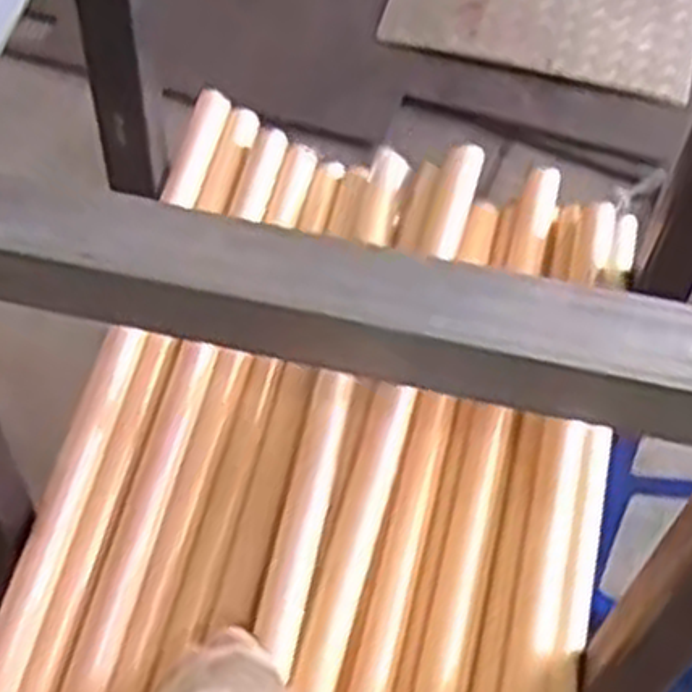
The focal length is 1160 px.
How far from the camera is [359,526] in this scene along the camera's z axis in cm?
75.5

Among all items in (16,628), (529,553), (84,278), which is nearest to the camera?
(84,278)

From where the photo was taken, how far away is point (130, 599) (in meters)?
0.736

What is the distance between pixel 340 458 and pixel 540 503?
13.9cm

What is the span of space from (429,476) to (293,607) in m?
0.150

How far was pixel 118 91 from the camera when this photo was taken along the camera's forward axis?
0.814 meters

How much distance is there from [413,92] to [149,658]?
137.4 cm

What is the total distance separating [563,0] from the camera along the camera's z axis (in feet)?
6.605

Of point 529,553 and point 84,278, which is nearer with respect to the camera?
point 84,278

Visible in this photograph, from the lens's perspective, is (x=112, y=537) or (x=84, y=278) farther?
(x=112, y=537)

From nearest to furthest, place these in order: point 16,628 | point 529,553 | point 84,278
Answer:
1. point 84,278
2. point 16,628
3. point 529,553

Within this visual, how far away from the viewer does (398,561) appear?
2.557 feet

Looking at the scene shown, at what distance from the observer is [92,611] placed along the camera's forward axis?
2.372 ft

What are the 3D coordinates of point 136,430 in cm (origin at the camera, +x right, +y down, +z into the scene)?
(-14.4, 5.9, 79.3)

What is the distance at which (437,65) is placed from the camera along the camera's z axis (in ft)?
6.401

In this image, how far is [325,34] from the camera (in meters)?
1.916

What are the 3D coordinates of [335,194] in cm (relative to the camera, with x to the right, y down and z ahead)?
(-0.9, -12.0, 93.8)

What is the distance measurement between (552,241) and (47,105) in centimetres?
113.9

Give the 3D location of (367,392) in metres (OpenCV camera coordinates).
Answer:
(0.014, 0.032, 0.799)

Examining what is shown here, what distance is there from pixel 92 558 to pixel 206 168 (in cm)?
34.4

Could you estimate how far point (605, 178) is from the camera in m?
1.876

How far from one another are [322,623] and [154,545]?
12.7 centimetres
